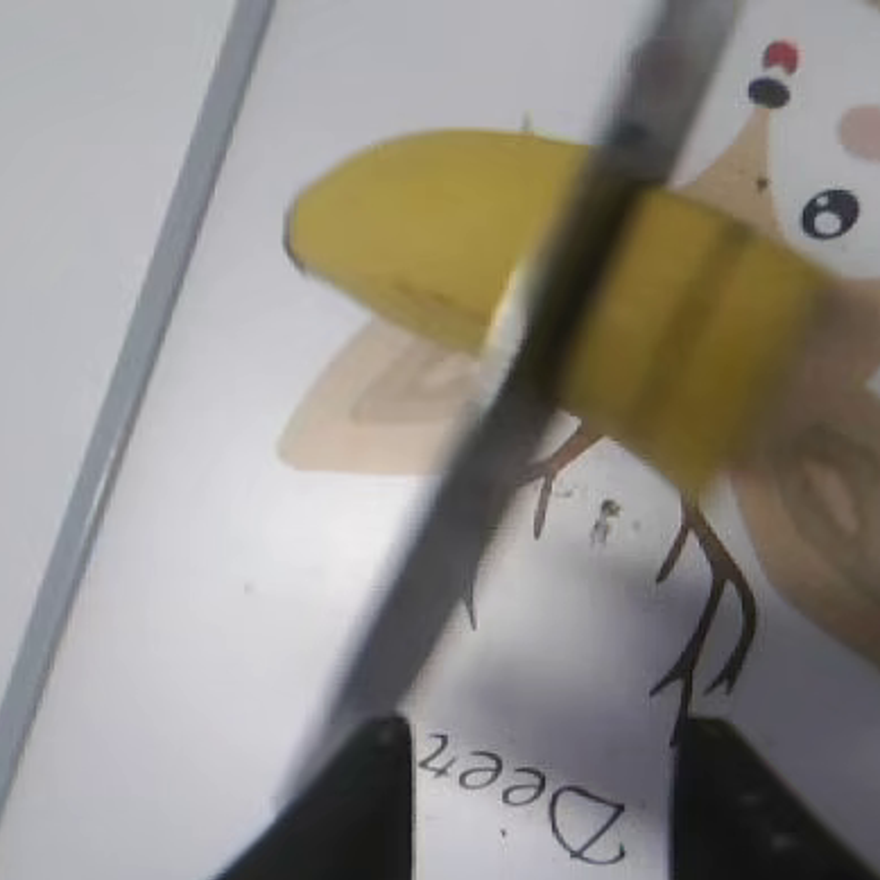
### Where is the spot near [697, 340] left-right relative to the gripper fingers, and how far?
Right: 28 mm

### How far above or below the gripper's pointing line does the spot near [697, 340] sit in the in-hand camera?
Up: 30 mm

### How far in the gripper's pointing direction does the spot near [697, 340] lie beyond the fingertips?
88 mm

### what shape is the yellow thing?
It's elongated, with a rounded, tapered end on the left.

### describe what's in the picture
A yellow elongated object with a dark, blurred blade-like strip across it sits over a white surface printed with a cartoon deer, with dark gripper tips at the bottom edge.

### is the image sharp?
No, blurry in places

